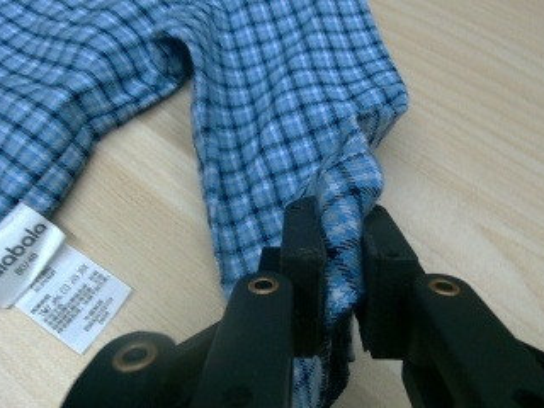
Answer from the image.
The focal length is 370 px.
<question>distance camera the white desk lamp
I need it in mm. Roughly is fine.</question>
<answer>Not visible</answer>
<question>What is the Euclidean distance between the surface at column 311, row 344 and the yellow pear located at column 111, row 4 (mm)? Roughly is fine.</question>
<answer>Can't see any yellow pear</answer>
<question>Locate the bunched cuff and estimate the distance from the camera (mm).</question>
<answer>column 344, row 211, 91 millimetres</answer>
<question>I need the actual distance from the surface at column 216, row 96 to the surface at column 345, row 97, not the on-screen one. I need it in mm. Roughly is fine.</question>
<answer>54 millimetres</answer>
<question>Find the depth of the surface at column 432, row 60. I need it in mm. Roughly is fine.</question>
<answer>191 millimetres</answer>
